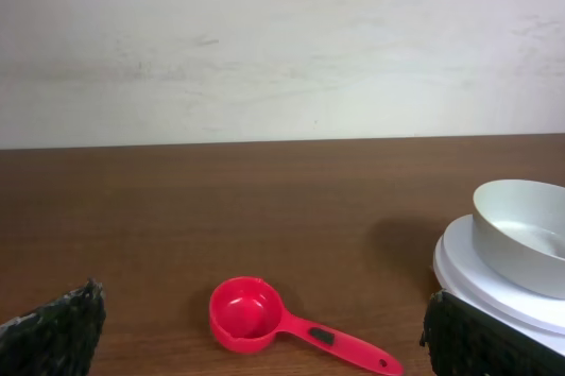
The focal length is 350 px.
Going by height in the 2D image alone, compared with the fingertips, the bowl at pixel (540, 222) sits higher.
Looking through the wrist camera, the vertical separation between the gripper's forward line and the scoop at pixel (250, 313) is 0.156 meters down.
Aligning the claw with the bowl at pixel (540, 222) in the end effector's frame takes 0.264 meters right and 0.107 meters down.
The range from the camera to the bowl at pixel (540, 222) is 0.333 meters.
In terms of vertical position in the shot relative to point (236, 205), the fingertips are further down.
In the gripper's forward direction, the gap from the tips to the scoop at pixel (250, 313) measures 0.145 meters.
